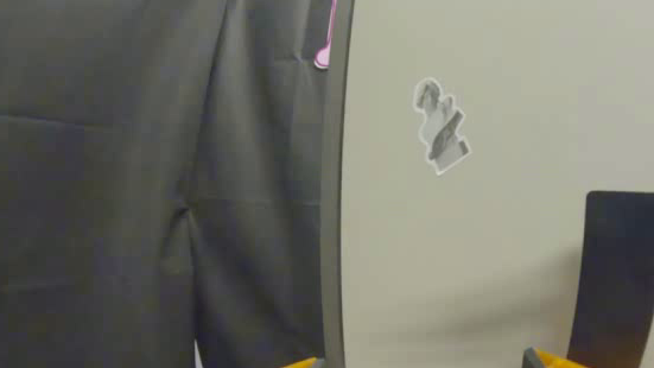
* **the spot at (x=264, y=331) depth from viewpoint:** 92.2 cm
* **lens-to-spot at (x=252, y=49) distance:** 101.3 cm
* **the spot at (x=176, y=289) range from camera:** 93.2 cm
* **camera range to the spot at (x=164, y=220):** 93.3 cm
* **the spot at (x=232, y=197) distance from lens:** 96.6 cm
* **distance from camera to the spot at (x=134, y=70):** 86.1 cm
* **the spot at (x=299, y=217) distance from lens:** 90.4 cm
